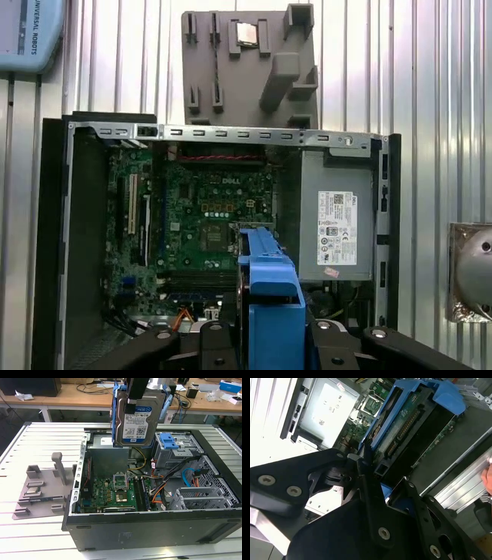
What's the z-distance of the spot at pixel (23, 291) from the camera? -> approximately 17.8 inches
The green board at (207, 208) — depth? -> approximately 17.6 inches
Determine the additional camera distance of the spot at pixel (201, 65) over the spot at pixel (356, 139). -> approximately 6.2 inches
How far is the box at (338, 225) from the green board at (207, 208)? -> approximately 7.8 inches
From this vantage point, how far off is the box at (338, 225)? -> approximately 12.7 inches
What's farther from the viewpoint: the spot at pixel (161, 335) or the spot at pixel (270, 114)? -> the spot at pixel (270, 114)
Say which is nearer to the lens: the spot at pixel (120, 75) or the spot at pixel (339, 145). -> the spot at pixel (339, 145)
